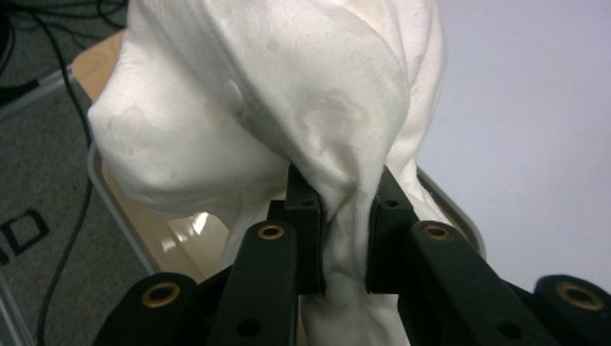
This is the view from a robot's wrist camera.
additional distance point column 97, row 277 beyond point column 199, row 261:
74.2 cm.
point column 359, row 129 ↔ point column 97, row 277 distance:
123.4 cm.
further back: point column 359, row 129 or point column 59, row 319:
Point column 59, row 319.
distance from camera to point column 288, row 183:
9.2 cm.
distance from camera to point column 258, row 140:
10.6 cm.
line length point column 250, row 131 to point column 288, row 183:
2.2 cm.
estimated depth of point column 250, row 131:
10.0 cm.
